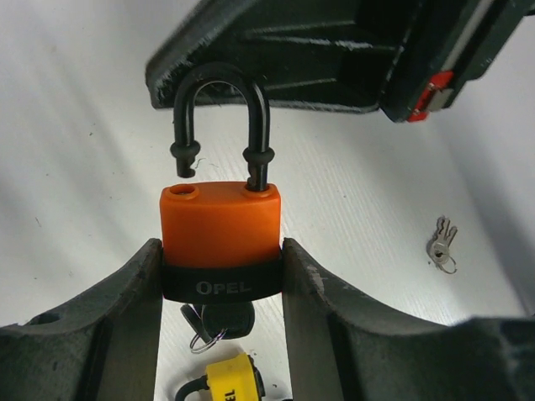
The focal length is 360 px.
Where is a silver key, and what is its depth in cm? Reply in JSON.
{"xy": [437, 245], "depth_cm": 33.8}
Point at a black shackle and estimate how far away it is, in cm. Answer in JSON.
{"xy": [214, 72], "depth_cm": 11.1}
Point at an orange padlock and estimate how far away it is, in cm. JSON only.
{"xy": [222, 268], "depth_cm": 12.6}
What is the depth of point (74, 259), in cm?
26.2
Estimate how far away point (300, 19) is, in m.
0.110
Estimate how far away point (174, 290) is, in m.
0.130
